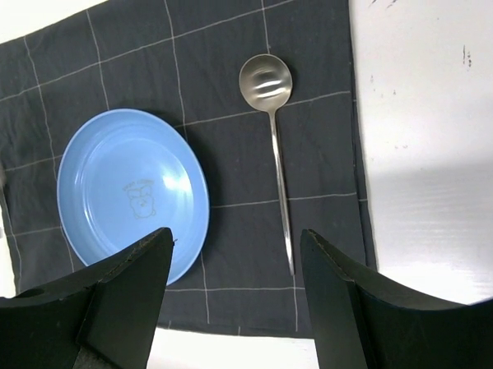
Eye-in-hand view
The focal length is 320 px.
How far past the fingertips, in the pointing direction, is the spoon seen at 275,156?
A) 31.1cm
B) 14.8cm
B
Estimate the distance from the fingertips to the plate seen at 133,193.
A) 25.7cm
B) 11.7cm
A
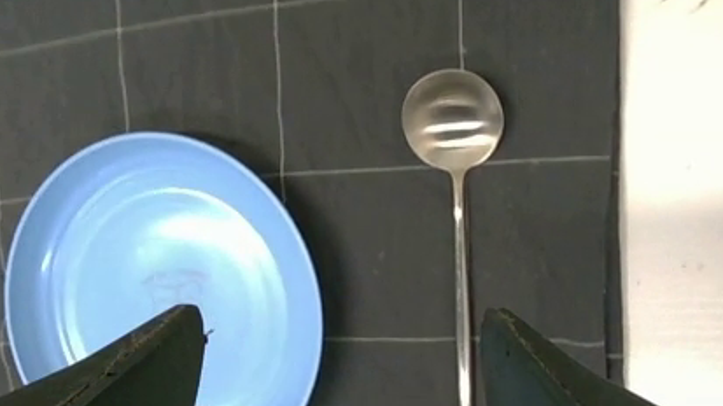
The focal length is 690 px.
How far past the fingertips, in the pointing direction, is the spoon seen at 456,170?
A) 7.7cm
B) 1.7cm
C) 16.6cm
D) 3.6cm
C
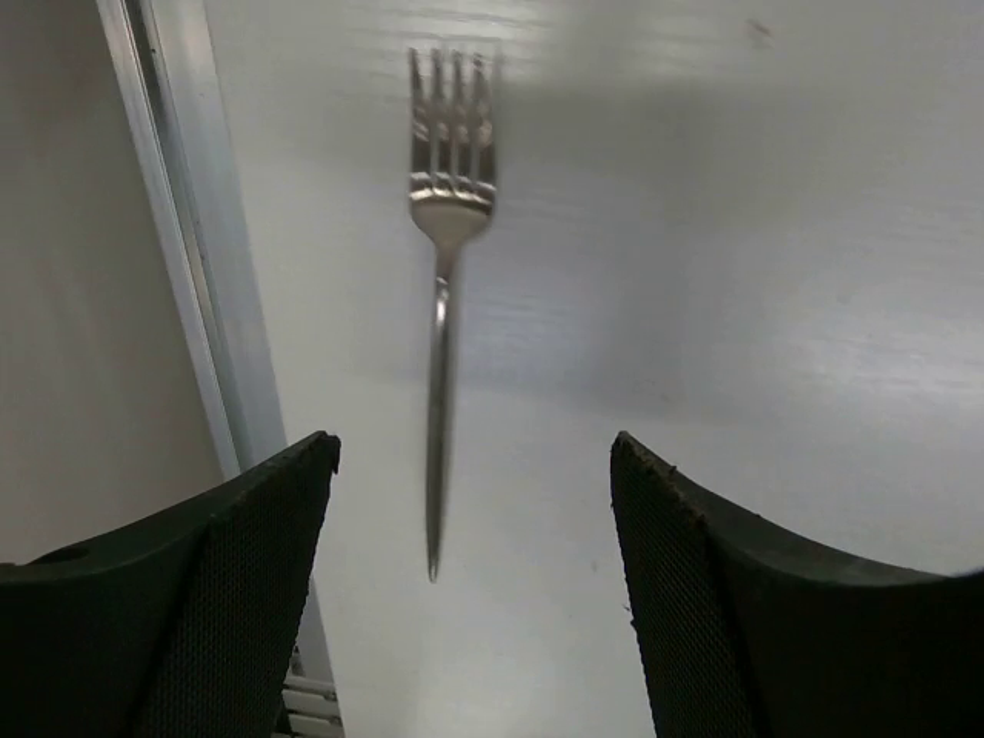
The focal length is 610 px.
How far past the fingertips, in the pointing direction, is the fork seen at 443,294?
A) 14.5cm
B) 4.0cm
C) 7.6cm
C
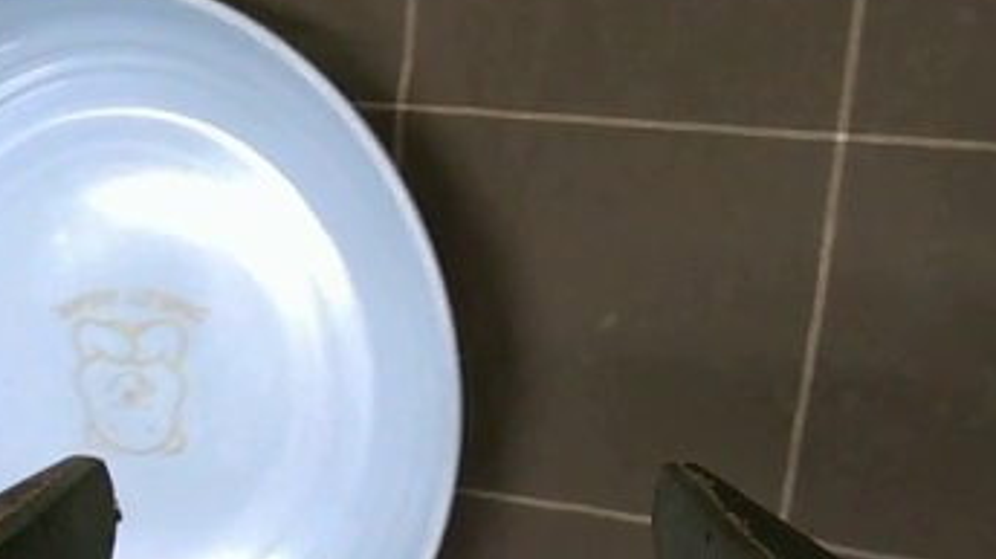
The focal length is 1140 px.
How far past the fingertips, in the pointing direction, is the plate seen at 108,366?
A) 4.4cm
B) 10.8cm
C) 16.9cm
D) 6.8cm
B
